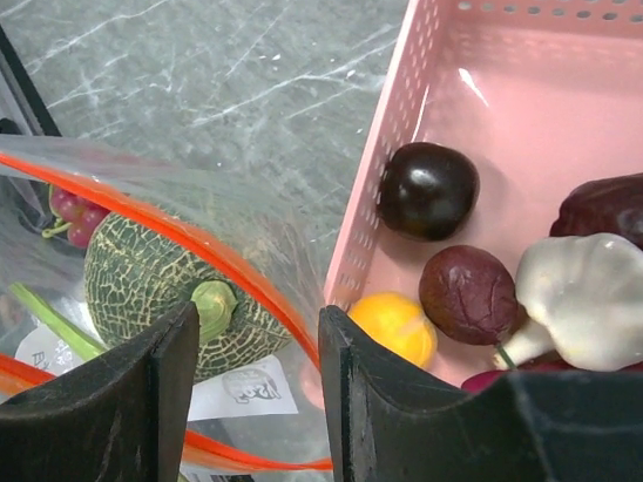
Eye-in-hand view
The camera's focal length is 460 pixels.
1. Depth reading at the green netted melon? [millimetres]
From the lens, the green netted melon is about 192mm away.
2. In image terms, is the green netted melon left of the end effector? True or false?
true
